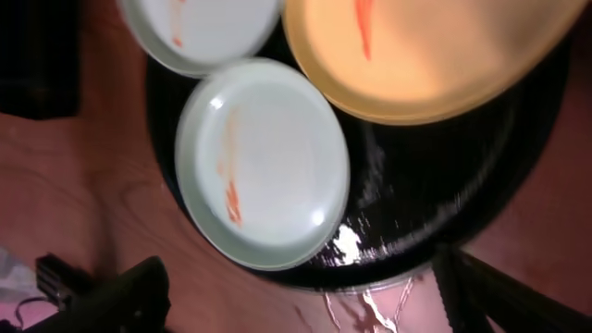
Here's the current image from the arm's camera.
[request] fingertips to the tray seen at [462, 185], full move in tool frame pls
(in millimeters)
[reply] Right: 117 mm, down: 27 mm, forward: 111 mm
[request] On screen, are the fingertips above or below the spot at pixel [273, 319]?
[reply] Above
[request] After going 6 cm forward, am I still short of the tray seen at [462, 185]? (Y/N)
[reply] Y
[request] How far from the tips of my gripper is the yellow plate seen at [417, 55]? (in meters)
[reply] 0.176 m
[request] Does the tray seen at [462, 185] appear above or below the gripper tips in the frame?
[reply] Above
